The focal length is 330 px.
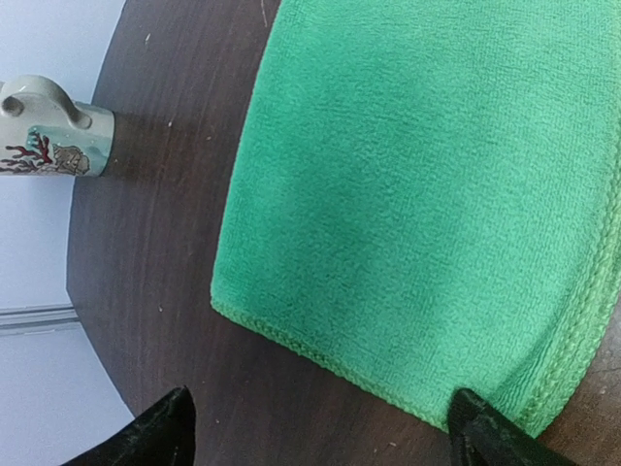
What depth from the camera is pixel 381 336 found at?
0.108 metres

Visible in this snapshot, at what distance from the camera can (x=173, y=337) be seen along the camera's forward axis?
198mm

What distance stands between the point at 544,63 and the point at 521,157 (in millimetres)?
33

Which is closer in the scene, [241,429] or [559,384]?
[559,384]

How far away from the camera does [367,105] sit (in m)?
0.110

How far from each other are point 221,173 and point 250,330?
8.3 cm

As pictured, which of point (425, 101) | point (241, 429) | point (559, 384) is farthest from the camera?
point (241, 429)

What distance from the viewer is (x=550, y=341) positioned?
0.075 m

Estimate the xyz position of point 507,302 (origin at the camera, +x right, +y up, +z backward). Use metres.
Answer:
(0.055, -0.017, -0.084)

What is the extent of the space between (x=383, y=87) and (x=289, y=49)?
0.050m

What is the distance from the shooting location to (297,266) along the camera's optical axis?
127 mm

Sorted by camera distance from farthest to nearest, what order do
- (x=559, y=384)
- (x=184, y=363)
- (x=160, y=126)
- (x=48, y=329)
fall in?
(x=48, y=329)
(x=160, y=126)
(x=184, y=363)
(x=559, y=384)

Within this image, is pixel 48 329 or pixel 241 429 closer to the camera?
pixel 241 429

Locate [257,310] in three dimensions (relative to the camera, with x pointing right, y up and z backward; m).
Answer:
(-0.027, -0.029, -0.140)

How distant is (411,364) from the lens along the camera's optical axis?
0.102 m

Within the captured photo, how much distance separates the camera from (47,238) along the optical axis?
14.64 inches

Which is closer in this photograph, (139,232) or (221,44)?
(221,44)

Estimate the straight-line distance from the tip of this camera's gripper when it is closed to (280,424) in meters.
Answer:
0.065

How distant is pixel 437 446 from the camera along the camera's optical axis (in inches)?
3.91

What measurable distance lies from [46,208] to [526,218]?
0.536 meters

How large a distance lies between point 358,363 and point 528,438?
0.218 feet

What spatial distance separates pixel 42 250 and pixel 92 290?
172 millimetres

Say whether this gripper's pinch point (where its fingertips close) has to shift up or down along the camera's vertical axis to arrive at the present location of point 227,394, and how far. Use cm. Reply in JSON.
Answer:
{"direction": "down", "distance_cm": 3.2}

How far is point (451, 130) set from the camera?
0.305ft

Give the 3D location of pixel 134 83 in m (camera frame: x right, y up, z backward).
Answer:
(-0.178, 0.153, -0.254)

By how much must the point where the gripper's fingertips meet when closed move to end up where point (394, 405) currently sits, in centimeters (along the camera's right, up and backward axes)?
(2.6, -0.5, -1.2)

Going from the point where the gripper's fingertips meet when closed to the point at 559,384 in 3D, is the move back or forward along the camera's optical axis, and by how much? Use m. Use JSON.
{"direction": "back", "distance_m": 0.022}
